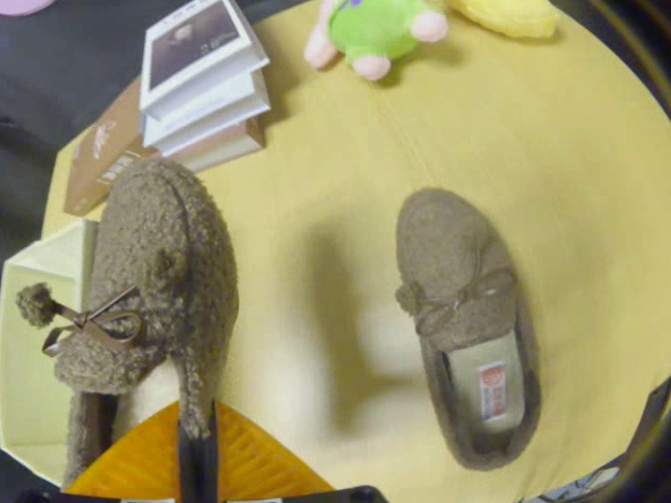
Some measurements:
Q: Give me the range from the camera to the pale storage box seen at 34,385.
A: About 27 centimeters
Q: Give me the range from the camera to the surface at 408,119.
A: About 36 centimeters
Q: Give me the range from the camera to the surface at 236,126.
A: About 38 centimeters
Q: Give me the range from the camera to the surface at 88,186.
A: About 45 centimeters
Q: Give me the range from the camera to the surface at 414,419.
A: About 26 centimeters
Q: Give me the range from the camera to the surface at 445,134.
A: About 34 centimeters
